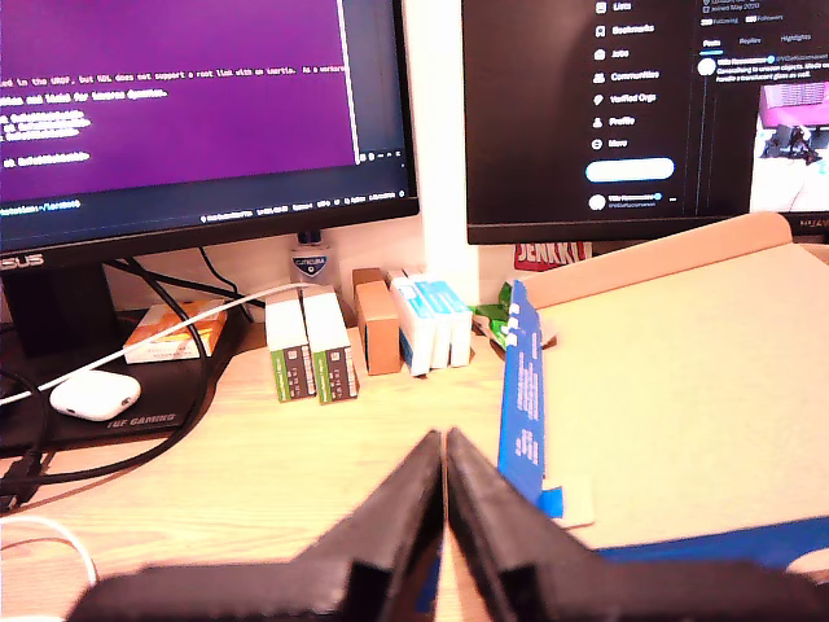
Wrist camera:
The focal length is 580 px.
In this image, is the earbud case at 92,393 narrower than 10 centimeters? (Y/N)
Y.
